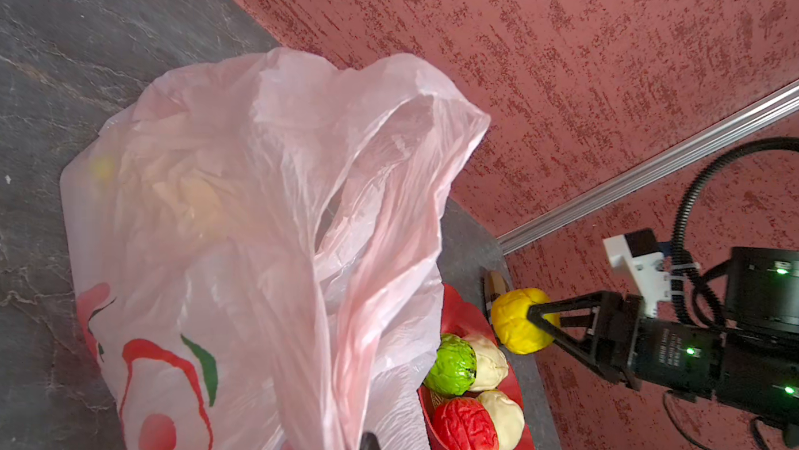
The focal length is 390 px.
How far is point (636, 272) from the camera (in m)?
0.397
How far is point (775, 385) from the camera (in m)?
0.301
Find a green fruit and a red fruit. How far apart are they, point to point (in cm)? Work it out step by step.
Green fruit: at (451, 375), depth ≈ 44.1 cm
Red fruit: at (463, 423), depth ≈ 41.6 cm
Gap in the image plane ≈ 4.0 cm
Depth gap = 44.1 − 41.6 = 2.5 cm
Straight-line distance = √(gap in the image plane² + depth gap²) = √(4.0² + 2.5²) = 4.7 cm
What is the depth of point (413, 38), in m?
0.613
